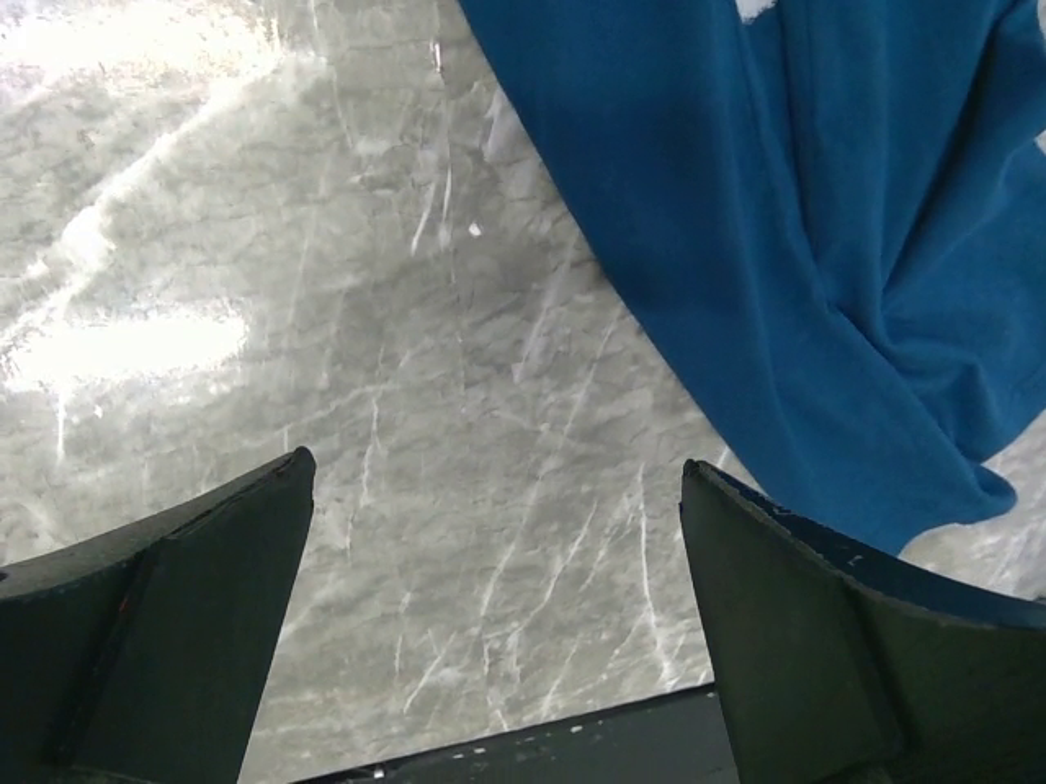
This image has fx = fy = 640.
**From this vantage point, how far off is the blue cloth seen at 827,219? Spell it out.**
twenty-five centimetres

